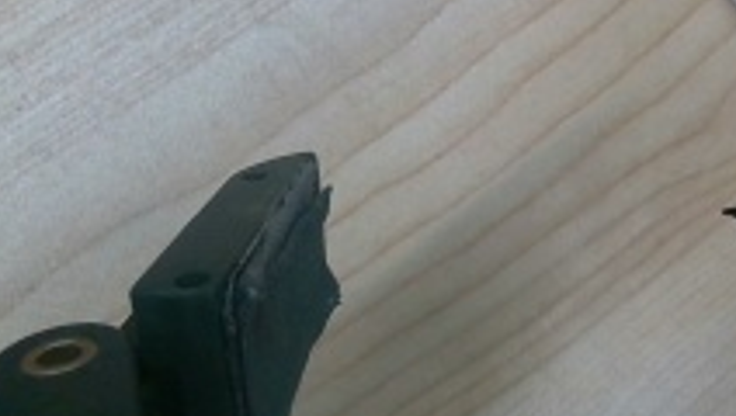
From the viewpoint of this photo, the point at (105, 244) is 14.1 cm away.
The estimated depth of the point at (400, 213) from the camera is 14.2 cm.
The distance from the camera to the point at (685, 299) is 14.0 cm.
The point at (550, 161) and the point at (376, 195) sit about 3.4 cm from each other.
